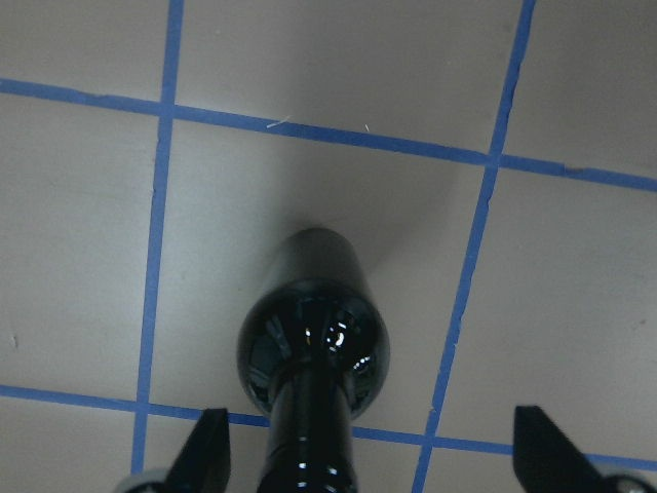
| depth of the spot at (115, 305) | 37.0 cm |
| the spot at (359, 51) z-depth | 33.3 cm |
| the spot at (451, 283) camera distance | 37.3 cm |
| viewer distance to the spot at (253, 272) | 36.7 cm |
| the spot at (519, 338) z-depth | 38.4 cm |
| the spot at (253, 272) to the spot at (519, 338) dist | 22.1 cm |
| real distance the spot at (223, 414) to the spot at (451, 283) | 26.3 cm |
| the spot at (223, 414) depth estimate | 14.2 cm |
